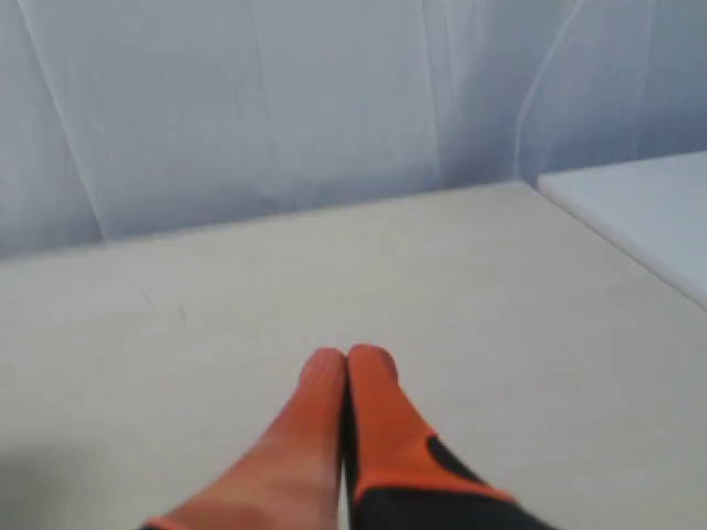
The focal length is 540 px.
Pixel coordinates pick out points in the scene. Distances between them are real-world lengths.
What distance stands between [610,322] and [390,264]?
0.21 m

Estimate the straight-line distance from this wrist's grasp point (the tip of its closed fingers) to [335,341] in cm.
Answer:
33.3

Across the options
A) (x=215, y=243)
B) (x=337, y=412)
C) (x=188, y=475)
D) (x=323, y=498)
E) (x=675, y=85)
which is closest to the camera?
(x=323, y=498)

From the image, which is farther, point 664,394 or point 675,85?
point 675,85

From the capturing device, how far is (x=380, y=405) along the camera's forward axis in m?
0.09

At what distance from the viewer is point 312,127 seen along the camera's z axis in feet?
2.30

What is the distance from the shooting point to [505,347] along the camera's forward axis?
16.76 inches

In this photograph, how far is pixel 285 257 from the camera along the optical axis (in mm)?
582

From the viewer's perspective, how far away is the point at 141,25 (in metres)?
0.61

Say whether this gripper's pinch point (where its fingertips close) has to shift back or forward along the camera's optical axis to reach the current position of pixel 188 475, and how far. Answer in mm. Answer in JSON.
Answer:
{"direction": "forward", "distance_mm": 220}

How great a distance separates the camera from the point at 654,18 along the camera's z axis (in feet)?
2.27

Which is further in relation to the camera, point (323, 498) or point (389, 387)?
point (389, 387)

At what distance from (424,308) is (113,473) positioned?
0.876 ft

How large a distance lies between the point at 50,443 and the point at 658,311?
0.47 m

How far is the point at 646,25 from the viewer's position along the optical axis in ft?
2.28

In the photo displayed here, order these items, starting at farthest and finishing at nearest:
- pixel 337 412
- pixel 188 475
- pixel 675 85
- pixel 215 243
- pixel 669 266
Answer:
pixel 675 85 > pixel 215 243 > pixel 669 266 > pixel 188 475 > pixel 337 412

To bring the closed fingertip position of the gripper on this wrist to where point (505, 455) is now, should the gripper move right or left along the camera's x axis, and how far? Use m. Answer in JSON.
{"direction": "right", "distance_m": 0.094}

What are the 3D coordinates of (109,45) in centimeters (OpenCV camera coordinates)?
(-27.4, -22.2, 61.9)

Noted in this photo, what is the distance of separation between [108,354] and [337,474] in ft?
1.43

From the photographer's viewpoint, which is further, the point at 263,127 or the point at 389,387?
the point at 263,127

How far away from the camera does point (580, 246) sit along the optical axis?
55.2 centimetres

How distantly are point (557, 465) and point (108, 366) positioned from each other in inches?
13.38

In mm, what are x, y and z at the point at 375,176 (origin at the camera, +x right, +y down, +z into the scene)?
(30, -91, 746)

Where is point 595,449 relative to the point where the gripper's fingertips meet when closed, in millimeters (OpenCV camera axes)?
(149, 95, 216)

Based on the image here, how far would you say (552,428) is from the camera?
353 mm

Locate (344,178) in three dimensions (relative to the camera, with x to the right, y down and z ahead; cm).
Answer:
(-1.2, -8.8, 74.1)

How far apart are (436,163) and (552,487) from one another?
1.643 ft
